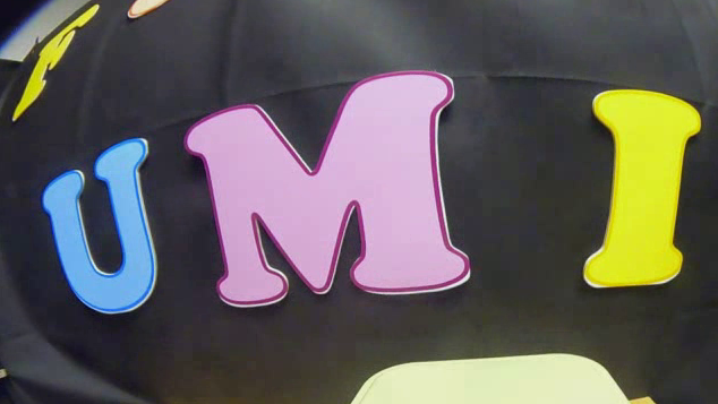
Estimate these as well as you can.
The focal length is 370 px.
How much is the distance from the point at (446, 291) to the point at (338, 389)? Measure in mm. It comes to 274 mm.
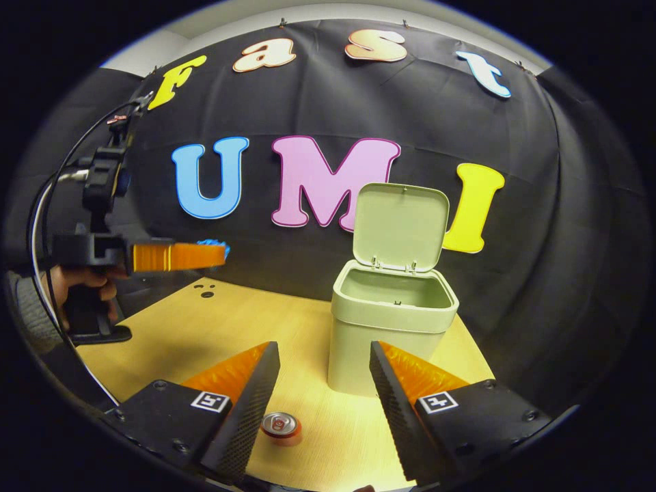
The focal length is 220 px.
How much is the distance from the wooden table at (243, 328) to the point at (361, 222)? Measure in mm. It comes to 478 mm.
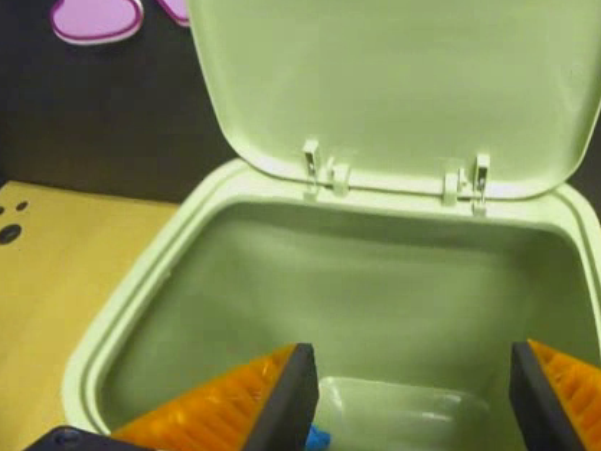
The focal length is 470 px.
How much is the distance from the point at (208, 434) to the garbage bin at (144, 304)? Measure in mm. It comes to 103 mm.
